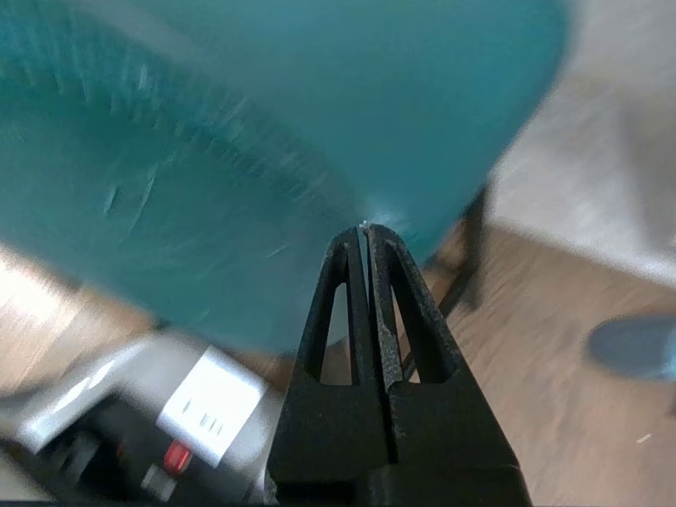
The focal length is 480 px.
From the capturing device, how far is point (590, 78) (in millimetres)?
1206

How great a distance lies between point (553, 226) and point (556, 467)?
46.8 cm

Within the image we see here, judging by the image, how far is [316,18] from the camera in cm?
35.9

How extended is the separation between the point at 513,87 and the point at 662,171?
35.59 inches

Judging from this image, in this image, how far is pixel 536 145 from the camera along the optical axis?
1104 mm

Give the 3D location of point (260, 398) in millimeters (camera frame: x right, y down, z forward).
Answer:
(-98, 183, 600)

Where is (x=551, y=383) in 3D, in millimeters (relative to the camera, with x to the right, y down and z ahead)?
(364, 222, 816)

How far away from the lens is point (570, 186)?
1032 millimetres

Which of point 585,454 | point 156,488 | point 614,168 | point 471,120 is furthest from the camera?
point 614,168

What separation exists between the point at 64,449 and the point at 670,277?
1.038m

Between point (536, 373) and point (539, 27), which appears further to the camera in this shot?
point (536, 373)

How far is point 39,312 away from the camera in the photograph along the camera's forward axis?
925mm

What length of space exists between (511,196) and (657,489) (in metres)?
0.583

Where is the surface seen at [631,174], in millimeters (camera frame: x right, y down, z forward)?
(634, -170, 1036)

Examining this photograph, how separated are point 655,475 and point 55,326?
107.1 centimetres

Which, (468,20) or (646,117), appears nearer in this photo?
(468,20)

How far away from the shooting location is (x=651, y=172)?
1034 mm

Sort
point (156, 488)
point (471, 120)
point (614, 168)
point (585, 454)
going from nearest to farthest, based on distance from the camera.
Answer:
point (471, 120), point (156, 488), point (585, 454), point (614, 168)

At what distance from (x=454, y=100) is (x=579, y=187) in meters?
0.828

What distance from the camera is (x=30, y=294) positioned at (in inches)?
37.20

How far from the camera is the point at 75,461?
23.16 inches

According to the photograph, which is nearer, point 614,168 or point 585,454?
point 585,454

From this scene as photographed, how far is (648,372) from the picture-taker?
0.721 meters
